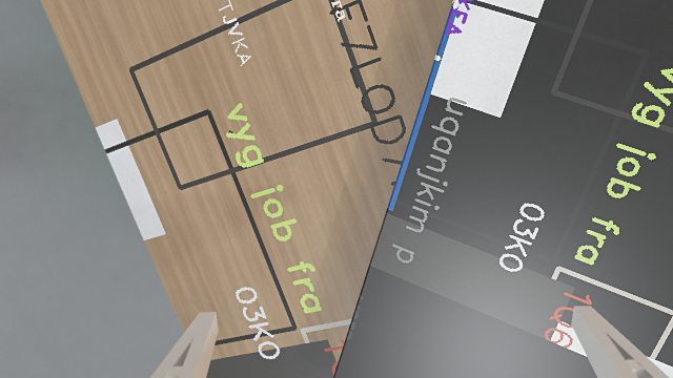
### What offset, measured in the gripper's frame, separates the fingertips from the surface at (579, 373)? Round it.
The fingertips will meet the surface at (579, 373) after a gripper-frame move of 7 centimeters right, 6 centimeters down and 6 centimeters forward.

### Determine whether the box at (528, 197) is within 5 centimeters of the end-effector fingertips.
Nope.

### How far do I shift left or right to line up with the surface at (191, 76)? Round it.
To line the gripper up with the surface at (191, 76), it needs to move 7 centimeters left.

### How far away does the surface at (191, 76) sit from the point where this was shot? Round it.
The surface at (191, 76) lies at roughly 26 centimeters from the camera.

